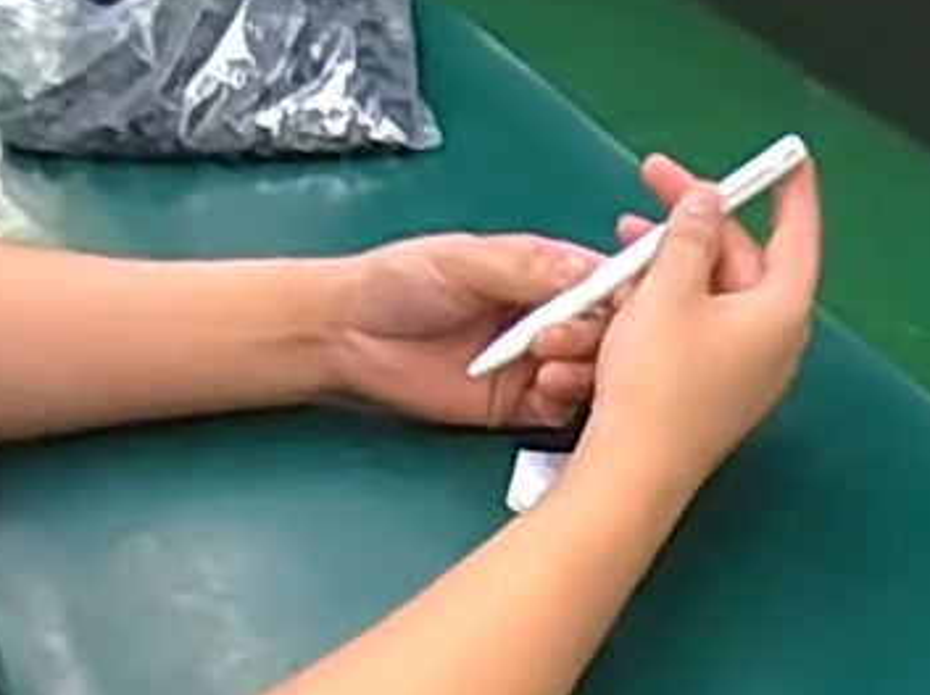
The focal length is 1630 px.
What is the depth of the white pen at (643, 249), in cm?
58.3
